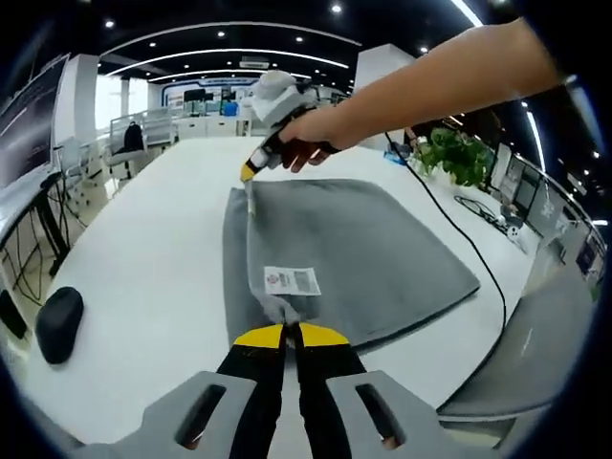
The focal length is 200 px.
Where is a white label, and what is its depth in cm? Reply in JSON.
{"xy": [283, 281], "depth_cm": 20.0}
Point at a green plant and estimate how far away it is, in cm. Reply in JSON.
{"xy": [460, 153], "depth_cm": 62.6}
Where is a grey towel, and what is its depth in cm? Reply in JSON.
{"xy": [387, 276], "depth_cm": 23.4}
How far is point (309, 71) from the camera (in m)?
4.71
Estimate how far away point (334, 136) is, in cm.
22.5
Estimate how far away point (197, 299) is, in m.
0.17
